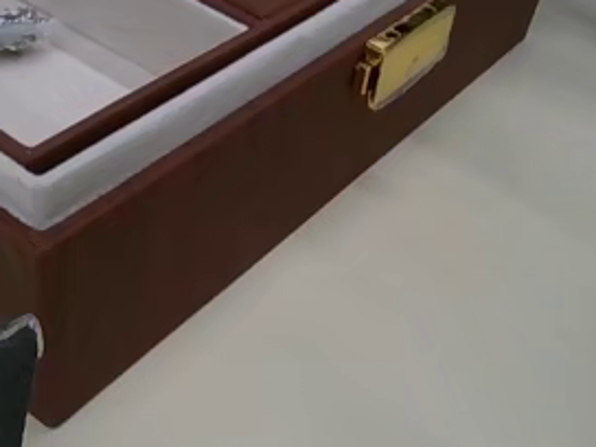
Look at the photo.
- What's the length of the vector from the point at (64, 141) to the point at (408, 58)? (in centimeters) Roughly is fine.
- 10cm
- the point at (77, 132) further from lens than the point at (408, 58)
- no
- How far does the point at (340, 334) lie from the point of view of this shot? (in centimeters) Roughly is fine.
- 20cm
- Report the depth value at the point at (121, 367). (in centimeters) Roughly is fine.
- 17cm
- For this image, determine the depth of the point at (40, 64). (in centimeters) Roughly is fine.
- 20cm
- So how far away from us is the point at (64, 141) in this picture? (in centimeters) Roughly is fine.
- 14cm
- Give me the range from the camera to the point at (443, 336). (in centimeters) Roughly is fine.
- 20cm
